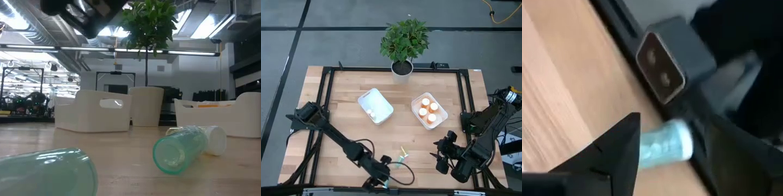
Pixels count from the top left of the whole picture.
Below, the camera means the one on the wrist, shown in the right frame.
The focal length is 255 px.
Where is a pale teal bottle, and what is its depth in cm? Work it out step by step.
Position in the image: (664, 143)
Opposite edges: (660, 127), (667, 163)
Apparent span = √((667 - 660)² + (163 - 127)²) = 37 px
True span ≈ 2.4 cm
Depth = focal length × true span / apparent span = 255 × 2.4 / 37 = 16.5 cm
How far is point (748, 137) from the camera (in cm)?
8.1
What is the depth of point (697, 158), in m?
0.185
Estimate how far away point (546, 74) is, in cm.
18.9
